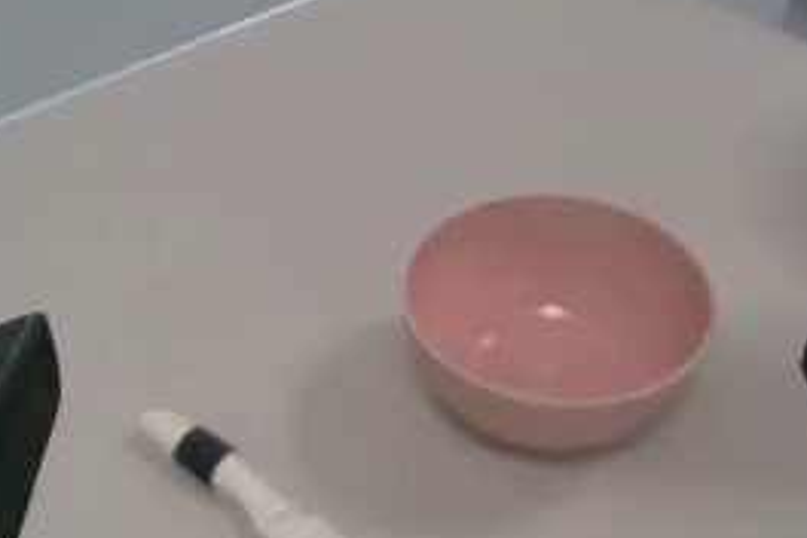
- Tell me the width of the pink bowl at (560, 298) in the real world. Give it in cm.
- approximately 14.4 cm
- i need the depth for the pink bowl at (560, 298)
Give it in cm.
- approximately 54.4 cm
